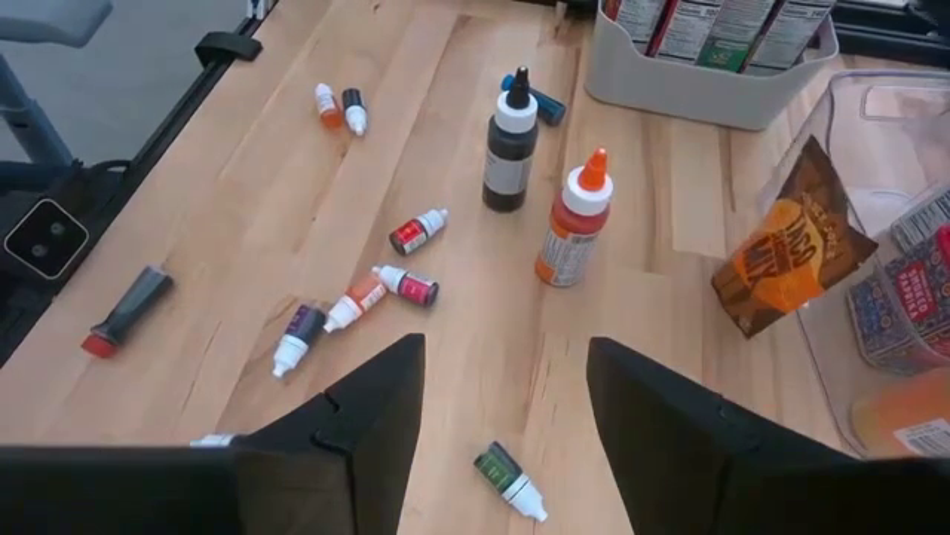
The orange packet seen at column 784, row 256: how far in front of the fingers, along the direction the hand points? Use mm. 176 mm
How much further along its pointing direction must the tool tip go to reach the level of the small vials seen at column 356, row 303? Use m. 0.197 m
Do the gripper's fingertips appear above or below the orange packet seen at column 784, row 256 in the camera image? below
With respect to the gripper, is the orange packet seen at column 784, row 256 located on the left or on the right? right
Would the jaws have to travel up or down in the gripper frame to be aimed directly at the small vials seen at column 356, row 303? down
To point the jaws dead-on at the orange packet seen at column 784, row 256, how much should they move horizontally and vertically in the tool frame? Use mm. 177 mm right / 37 mm down
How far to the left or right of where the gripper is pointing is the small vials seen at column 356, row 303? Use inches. 3.4 in left
